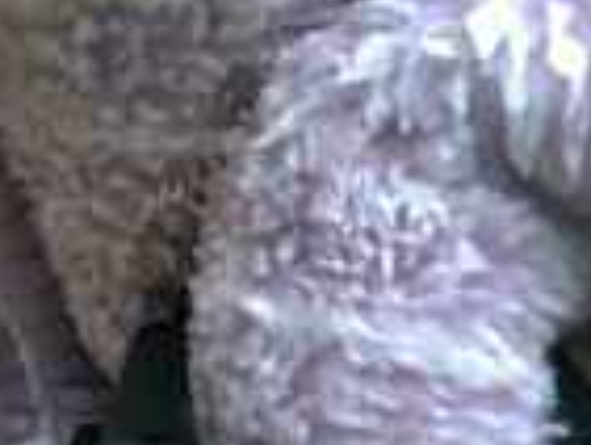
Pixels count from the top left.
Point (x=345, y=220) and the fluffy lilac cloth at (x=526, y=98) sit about 16 millimeters from each other.
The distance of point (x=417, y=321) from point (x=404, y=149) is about 13 millimeters.
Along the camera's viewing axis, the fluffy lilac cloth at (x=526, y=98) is 69 millimeters out.
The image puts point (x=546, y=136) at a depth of 70 millimeters.
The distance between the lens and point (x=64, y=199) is 95 millimeters.
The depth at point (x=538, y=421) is 72 millimeters.
